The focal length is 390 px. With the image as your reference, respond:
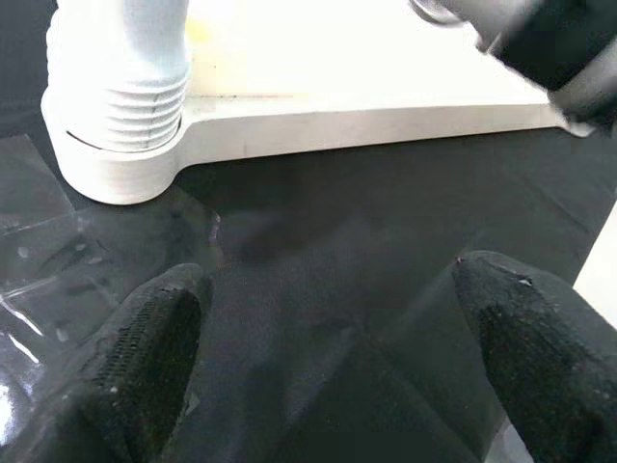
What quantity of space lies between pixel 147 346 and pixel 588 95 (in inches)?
7.63

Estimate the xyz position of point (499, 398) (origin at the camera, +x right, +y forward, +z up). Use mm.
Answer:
(38, 79, -34)

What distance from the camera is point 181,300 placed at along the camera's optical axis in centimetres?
7.9

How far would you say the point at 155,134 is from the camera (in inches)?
6.40

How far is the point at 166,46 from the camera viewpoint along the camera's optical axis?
0.436 feet

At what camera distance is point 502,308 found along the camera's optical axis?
0.08 metres

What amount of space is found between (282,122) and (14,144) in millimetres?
131

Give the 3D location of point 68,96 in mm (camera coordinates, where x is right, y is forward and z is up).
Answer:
(-93, 145, 51)

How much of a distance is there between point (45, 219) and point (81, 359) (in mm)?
132

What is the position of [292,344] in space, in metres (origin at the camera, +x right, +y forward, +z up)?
(-0.010, 0.179, -0.052)

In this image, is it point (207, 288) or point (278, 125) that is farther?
point (278, 125)

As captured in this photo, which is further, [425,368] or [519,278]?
[425,368]

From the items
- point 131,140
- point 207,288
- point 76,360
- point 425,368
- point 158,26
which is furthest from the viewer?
point 425,368

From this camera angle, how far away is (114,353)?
6.5 centimetres

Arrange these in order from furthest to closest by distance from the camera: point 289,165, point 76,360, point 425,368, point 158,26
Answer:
point 289,165, point 425,368, point 158,26, point 76,360

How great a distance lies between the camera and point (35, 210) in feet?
0.55

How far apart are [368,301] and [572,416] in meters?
0.15

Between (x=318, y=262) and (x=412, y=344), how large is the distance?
0.07 meters

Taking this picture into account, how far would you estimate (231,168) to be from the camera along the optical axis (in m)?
0.22

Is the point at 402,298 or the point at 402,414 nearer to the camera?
the point at 402,414

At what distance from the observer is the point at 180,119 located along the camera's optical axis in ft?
0.60

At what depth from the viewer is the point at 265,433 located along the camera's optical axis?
0.15 metres
